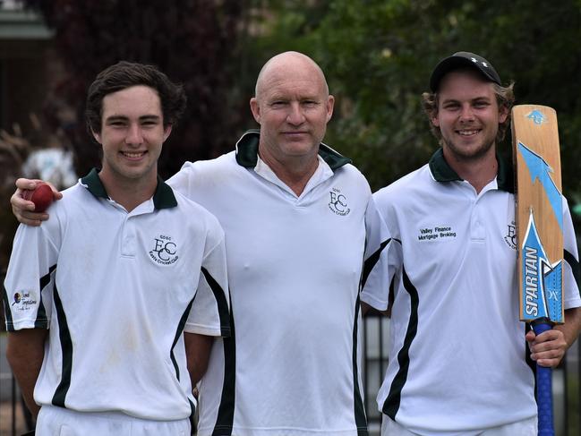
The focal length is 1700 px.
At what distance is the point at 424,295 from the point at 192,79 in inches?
428

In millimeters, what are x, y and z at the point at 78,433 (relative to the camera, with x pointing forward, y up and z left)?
(5839, -740, 728)

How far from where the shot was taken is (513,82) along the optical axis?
7286mm

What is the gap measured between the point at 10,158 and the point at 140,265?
1413 cm

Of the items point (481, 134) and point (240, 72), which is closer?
point (481, 134)

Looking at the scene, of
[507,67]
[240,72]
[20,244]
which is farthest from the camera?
[240,72]

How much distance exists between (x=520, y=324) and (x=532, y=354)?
0.18 metres

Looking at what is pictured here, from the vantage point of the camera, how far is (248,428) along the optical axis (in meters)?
6.44

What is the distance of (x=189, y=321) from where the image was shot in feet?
20.7

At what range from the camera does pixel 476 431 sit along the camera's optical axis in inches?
256

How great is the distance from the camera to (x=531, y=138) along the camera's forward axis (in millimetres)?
6992

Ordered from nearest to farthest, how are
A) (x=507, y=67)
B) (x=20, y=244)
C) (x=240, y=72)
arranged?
(x=20, y=244) < (x=507, y=67) < (x=240, y=72)

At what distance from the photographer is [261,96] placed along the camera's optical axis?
673 centimetres

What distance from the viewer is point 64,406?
5.86 meters

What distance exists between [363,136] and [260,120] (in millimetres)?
6628

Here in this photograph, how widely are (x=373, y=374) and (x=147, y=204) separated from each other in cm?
640

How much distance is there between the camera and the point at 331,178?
6.86m

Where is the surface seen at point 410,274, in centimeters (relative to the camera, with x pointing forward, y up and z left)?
(673, -22, -47)

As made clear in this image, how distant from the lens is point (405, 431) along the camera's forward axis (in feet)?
21.8

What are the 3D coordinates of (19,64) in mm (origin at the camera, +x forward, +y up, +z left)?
(35211, 3186, 5613)

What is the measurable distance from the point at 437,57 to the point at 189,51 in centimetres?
496

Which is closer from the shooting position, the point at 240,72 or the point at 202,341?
the point at 202,341
